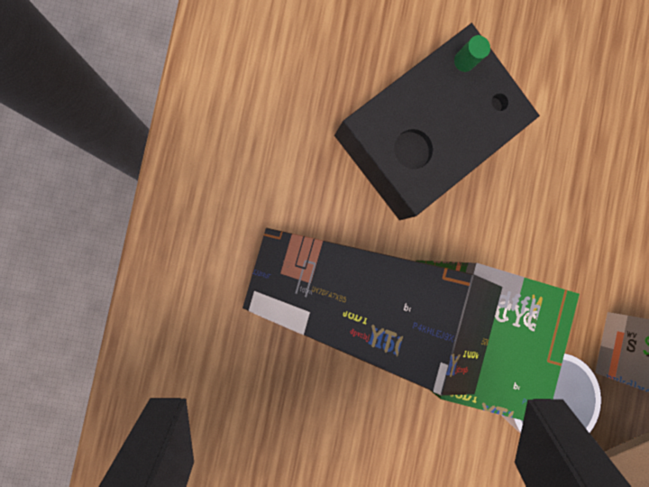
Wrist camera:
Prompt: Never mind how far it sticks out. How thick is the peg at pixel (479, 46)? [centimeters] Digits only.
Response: 1.3

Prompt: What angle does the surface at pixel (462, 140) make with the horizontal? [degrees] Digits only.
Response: 0

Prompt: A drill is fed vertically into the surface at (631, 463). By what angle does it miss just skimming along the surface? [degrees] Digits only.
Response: 40

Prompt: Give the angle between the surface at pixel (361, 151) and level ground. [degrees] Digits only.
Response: 89

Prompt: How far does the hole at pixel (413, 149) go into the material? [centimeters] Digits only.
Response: 0.7

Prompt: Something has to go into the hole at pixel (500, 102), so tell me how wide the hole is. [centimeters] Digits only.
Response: 1.1

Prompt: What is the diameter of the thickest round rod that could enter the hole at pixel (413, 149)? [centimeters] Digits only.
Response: 2.3

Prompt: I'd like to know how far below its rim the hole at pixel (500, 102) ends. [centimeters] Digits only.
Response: 0.8

